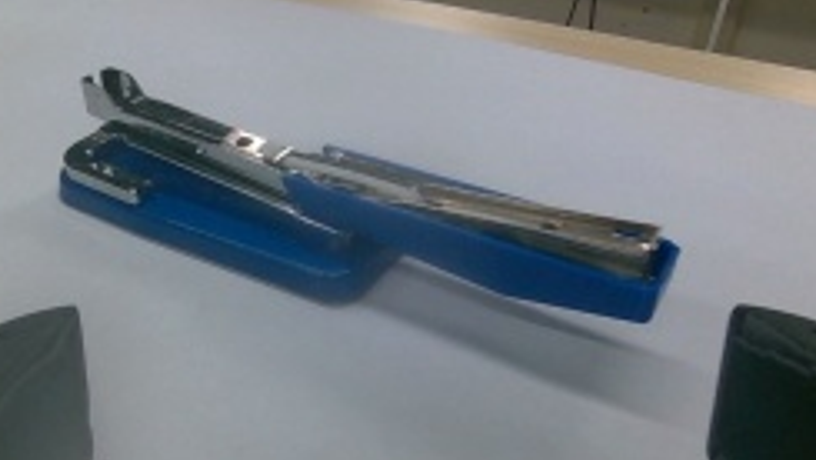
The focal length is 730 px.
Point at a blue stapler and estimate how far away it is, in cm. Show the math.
Position in the image: (304, 218)
Endpoints: (341, 303), (382, 162)
Size in pixels = √((382 - 341)² + (303 - 162)²) = 147 px
True size ≈ 4.6 cm
Distance from the camera = focal length × true size / size in pixels = 730 × 4.6 / 147 = 22.8 cm
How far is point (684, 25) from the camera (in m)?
1.33
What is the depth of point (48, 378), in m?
0.08
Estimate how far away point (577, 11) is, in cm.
137.3
